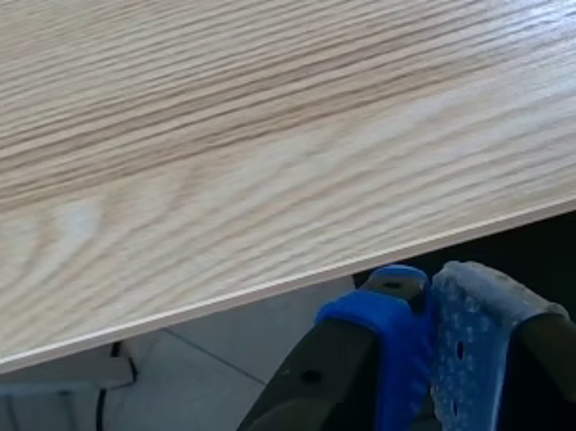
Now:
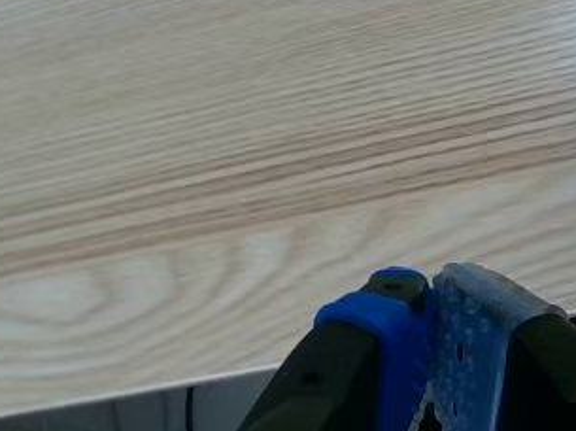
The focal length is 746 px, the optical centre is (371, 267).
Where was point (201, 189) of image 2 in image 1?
[8, 163]
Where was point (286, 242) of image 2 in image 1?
[98, 209]
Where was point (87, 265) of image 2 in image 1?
out of view
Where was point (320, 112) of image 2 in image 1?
[125, 76]
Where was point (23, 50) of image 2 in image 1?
out of view
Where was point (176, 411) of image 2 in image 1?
out of view
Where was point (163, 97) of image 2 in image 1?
out of view
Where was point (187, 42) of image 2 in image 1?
out of view
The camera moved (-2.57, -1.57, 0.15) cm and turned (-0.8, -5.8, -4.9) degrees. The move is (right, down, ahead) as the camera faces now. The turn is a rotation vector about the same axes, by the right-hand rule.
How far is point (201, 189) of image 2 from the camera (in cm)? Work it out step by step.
In image 1: (8, 163)
Lens distortion: small
Without the rotation = (8, 163) rotated by (0.8, 5.8, 4.9) degrees = (107, 131)
Disparity in x = 107 - 201 = -94 px
Pixels from centre = 107 - 371 = -264 px
Depth = (focal length * move right - pixels from centre * move ahead) / disparity = (746 * (-2.57) - (-264) * 0.15) / (-94) = (-1917.22 - (-39.6)) / (-94) = -1877.62 / (-94) = 20.0 cm
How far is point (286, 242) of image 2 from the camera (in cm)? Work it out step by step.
In image 1: (98, 209)
Lens distortion: small
Without the rotation = (98, 209) rotated by (0.8, 5.8, 4.9) degrees = (187, 181)
Disparity in x = 187 - 286 = -99 px
Pixels from centre = 187 - 371 = -184 px
Depth = (focal length * move right - pixels from centre * move ahead) / disparity = (746 * (-2.57) - (-184) * 0.15) / (-99) = (-1917.22 - (-27.6)) / (-99) = -1889.62 / (-99) = 19.1 cm
